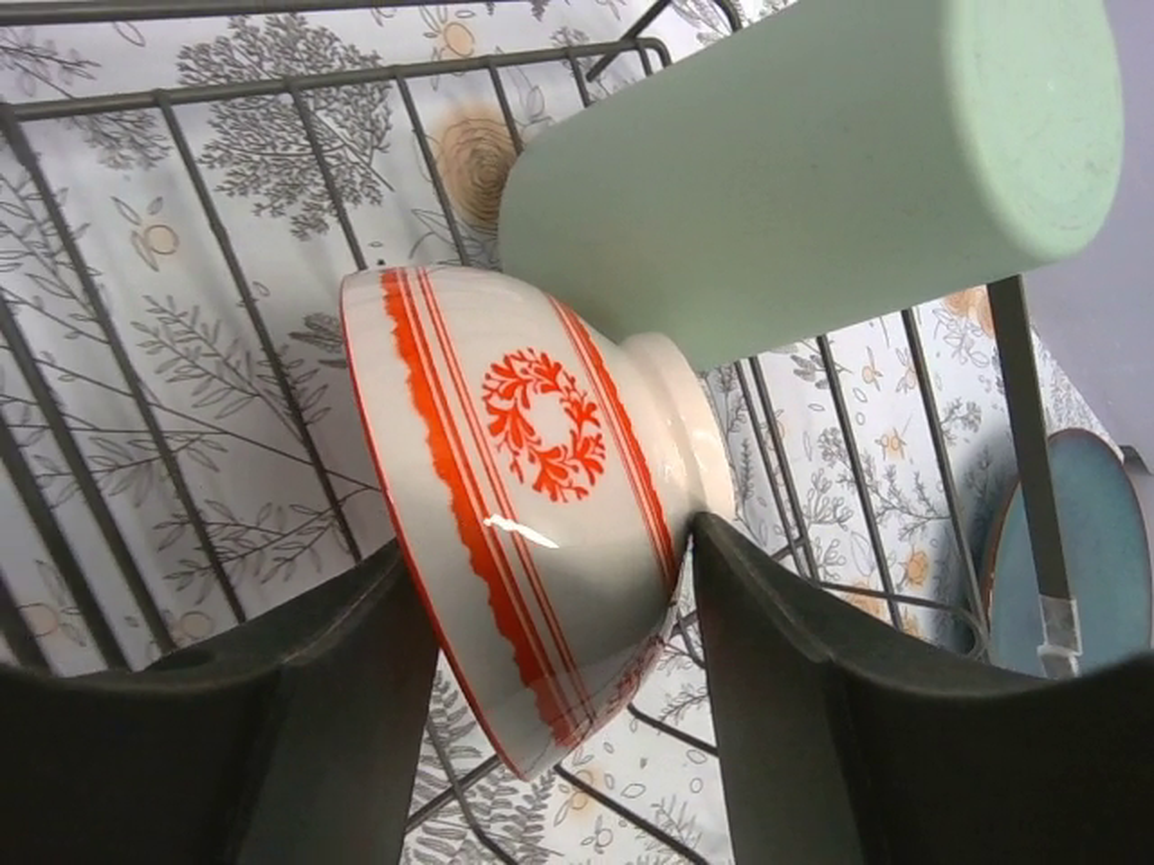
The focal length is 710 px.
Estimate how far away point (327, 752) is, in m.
0.077
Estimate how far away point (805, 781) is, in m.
0.077
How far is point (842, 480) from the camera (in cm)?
33.2
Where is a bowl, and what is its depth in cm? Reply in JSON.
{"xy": [550, 458], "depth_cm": 11.7}
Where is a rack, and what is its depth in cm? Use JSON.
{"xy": [586, 62], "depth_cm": 25.5}
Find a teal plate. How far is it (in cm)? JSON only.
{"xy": [1100, 512], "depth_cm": 44.3}
